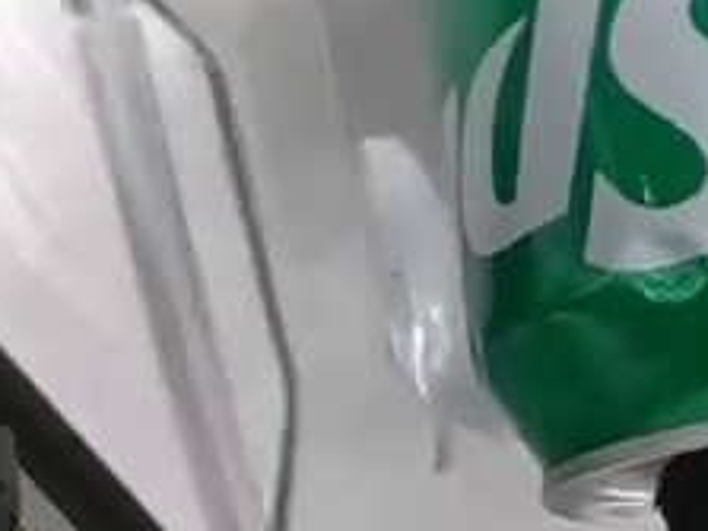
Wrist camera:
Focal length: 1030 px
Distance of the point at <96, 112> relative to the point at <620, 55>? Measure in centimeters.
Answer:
14.5cm
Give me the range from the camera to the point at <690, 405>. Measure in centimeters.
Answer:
10.1cm
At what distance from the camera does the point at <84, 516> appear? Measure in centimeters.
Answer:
25.7cm
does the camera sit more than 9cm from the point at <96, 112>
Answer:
yep
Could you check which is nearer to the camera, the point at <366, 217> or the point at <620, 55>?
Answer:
the point at <620, 55>
